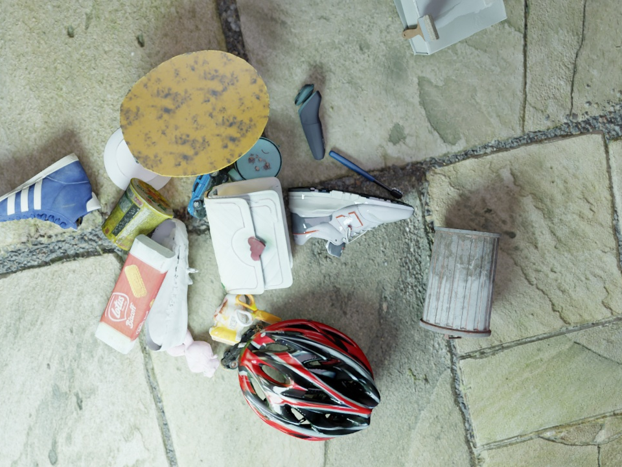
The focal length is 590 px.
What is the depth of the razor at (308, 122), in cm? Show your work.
Edges: (310, 84), (315, 159)
Actual span across the line of sight ≈ 14.3 cm
Apparent span = √((315 − 310)² + (159 − 84)²) = 75 px
Depth = focal length × actual span ÷ apparent span = 590 × 14.3 ÷ 75 = 112.5 cm
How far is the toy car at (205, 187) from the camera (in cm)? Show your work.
Edges: (228, 166), (194, 217)
Actual span across the line of sight ≈ 11.5 cm
Apparent span = √((228 − 194)² + (217 − 166)²) = 61 px
Depth = focal length × actual span ÷ apparent span = 590 × 11.5 ÷ 61 = 111.2 cm
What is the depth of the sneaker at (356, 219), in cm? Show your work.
Edges: (288, 194), (413, 212)
Actual span across the line of sight ≈ 24.2 cm
Apparent span = √((413 − 288)² + (212 − 194)²) = 126 px
Depth = focal length × actual span ÷ apparent span = 590 × 24.2 ÷ 126 = 113.3 cm
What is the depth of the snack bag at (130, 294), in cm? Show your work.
Edges: (157, 243), (109, 345)
Actual span across the line of sight ≈ 20.7 cm
Apparent span = √((157 − 109)² + (345 − 243)²) = 113 px
Depth = focal length × actual span ÷ apparent span = 590 × 20.7 ÷ 113 = 108.1 cm
